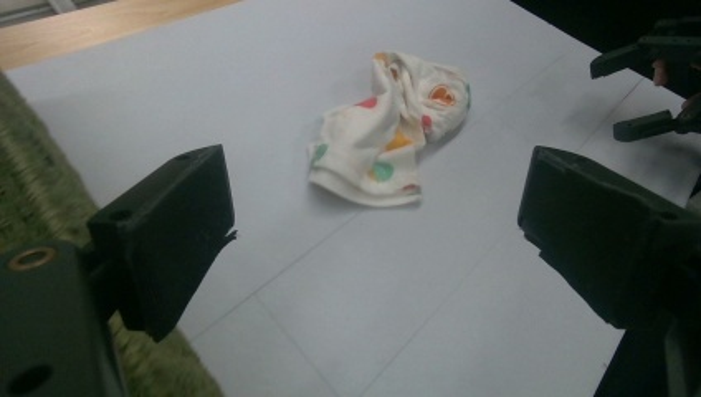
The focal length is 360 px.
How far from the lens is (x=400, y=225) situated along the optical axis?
0.935 ft

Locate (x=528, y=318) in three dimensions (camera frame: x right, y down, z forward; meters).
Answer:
(0.129, 0.087, 0.260)

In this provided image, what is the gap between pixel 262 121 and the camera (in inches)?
12.80

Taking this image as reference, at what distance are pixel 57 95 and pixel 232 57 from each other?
0.156 metres

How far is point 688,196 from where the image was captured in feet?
1.178

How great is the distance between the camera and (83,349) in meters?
0.046

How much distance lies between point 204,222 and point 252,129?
24.4 cm

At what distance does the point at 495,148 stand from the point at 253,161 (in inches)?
9.10

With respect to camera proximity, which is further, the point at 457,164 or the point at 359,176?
the point at 457,164

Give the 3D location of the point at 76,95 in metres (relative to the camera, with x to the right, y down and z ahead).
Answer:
(-0.238, -0.090, 0.309)

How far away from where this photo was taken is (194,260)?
8.4cm

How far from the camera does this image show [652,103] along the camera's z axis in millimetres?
440

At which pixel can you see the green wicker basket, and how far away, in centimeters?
(25, 191), 13.0 centimeters

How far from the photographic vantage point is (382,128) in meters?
0.298

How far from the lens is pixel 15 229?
0.232 meters

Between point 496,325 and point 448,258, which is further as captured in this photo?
point 448,258

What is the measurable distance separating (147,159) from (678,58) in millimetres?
479
